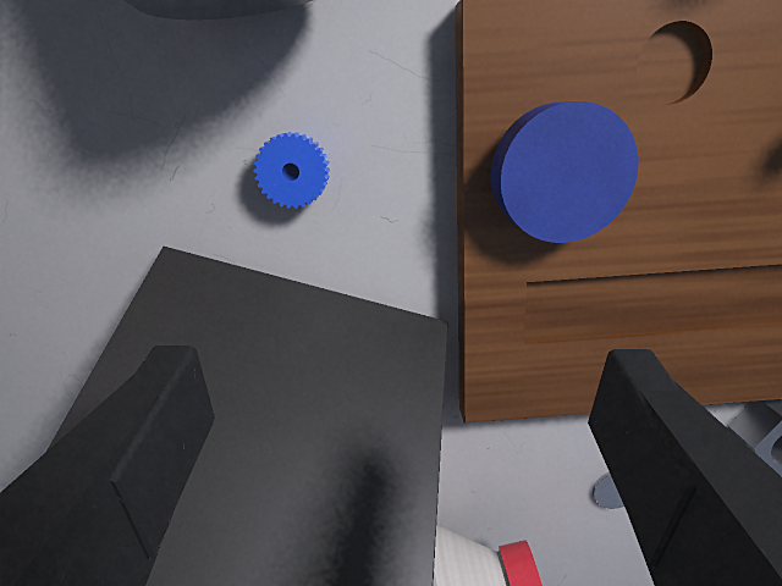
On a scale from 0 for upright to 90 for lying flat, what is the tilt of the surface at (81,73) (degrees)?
90

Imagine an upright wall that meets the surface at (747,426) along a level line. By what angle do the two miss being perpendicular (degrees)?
90

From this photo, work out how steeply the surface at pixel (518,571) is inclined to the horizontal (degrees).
65

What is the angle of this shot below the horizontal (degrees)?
69

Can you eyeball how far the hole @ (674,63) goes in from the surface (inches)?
0.2

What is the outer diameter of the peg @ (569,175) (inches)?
1.8

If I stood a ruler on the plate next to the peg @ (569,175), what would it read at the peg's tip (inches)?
0.5

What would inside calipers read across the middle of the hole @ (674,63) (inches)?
1.0

